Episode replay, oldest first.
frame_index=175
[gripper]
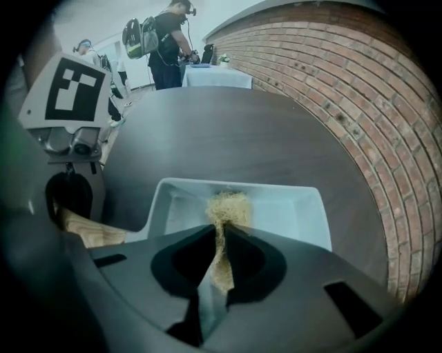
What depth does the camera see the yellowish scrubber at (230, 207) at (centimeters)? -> ~11.7 cm.
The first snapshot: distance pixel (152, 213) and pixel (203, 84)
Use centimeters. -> ~100.2 cm.
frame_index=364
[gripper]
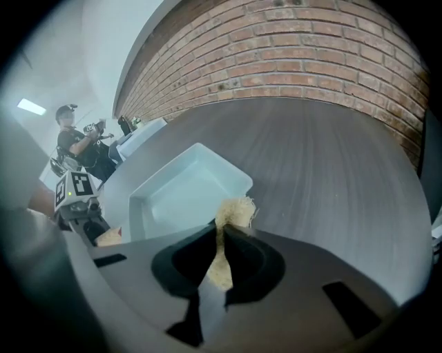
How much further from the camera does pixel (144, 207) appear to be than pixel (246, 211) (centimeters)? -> ~8.4 cm.
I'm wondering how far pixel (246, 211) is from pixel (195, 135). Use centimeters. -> ~30.8 cm.
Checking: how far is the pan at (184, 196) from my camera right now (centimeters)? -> ~18.9 cm.
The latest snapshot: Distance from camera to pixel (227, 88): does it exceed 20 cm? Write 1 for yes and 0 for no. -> 1
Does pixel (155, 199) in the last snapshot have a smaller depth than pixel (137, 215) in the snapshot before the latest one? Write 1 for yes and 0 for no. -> 0
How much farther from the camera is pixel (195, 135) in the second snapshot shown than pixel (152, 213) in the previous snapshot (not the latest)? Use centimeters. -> 25.1 cm.
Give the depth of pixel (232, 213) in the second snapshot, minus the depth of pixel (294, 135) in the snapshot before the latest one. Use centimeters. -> -13.2 cm.
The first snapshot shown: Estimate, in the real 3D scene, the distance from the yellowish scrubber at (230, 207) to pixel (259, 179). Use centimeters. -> ~7.0 cm.
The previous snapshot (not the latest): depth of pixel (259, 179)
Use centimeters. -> ~15.6 cm.
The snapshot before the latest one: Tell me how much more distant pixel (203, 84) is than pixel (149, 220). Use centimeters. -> ~62.0 cm.
